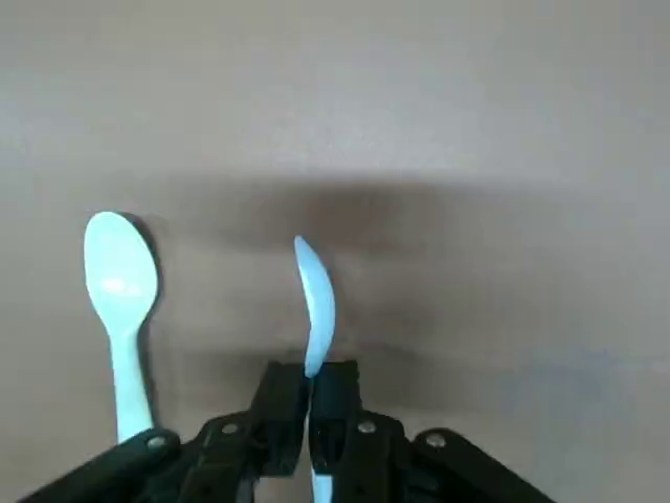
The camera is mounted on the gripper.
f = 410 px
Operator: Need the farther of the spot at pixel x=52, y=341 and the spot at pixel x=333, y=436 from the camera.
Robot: spot at pixel x=52, y=341
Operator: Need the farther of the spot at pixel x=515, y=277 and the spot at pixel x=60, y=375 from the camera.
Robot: spot at pixel x=60, y=375
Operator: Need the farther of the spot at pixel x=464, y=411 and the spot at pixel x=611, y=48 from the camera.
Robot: spot at pixel x=464, y=411
